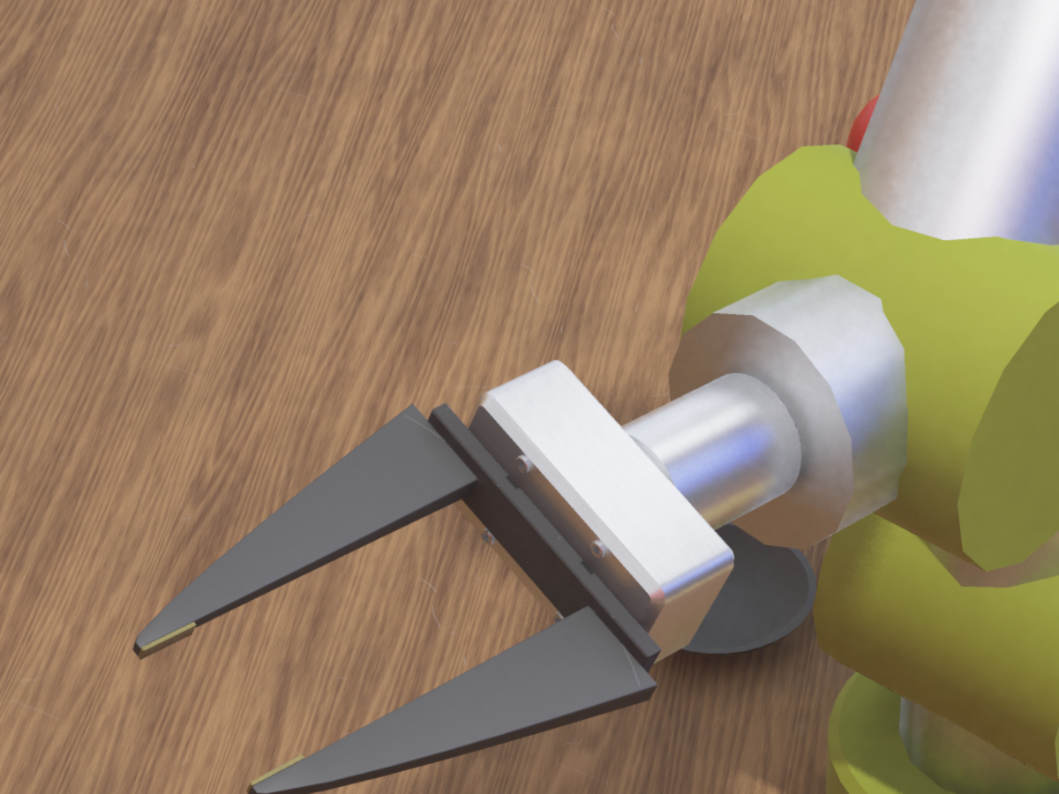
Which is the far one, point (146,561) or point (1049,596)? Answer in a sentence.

Given point (146,561) and point (1049,596), the farther one from the lens is point (146,561).

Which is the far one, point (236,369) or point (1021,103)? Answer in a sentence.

Given point (236,369) and point (1021,103), the farther one from the lens is point (236,369).

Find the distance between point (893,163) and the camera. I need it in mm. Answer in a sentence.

Point (893,163) appears at a camera distance of 1113 mm.

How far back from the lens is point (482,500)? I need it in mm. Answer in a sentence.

From the lens, point (482,500) is about 1043 mm away.

